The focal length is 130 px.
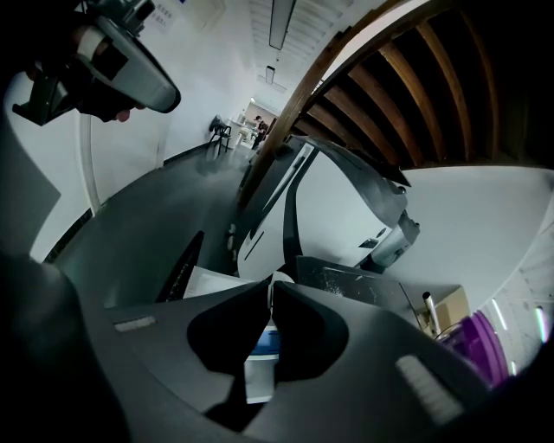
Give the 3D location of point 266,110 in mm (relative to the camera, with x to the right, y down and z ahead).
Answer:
(-270, -3573, 3656)

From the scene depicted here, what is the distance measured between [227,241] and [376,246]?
1081mm

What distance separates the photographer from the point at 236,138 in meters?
3.347

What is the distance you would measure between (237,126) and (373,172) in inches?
153.38

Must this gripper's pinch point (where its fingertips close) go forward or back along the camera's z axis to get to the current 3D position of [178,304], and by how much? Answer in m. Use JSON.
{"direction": "back", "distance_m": 0.056}

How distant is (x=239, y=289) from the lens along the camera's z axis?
0.084 m

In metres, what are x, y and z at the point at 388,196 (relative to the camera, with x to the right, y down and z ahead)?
(0.351, -0.063, 0.327)

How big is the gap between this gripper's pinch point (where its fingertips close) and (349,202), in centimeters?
34.8

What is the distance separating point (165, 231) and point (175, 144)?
147.0 cm

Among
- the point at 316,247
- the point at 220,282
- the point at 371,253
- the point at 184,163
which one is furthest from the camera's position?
the point at 184,163

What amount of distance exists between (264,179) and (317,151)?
40.3 cm

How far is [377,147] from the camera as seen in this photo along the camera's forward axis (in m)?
1.031

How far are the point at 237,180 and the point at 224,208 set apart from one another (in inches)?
34.61

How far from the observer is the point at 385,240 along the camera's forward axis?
74.4 cm

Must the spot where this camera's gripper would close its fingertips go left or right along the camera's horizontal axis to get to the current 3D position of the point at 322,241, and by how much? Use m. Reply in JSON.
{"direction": "right", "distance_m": 0.168}

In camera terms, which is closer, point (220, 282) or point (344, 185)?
point (220, 282)

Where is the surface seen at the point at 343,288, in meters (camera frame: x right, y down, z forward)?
(0.119, 0.123, 0.194)

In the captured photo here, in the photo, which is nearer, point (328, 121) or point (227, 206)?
point (328, 121)

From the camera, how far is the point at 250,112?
147.74 inches

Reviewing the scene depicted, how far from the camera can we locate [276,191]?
0.594 meters

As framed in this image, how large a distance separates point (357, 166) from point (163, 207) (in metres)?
1.474

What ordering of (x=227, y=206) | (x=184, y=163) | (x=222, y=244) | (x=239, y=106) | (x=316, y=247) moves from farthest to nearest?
(x=239, y=106) → (x=184, y=163) → (x=227, y=206) → (x=222, y=244) → (x=316, y=247)

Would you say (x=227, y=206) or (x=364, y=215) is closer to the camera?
(x=364, y=215)

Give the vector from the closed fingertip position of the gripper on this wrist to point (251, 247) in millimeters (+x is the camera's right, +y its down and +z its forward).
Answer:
(-113, 104, 568)

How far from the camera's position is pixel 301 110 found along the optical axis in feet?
3.466

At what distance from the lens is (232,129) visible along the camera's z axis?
3117 millimetres

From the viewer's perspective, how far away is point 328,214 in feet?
1.300
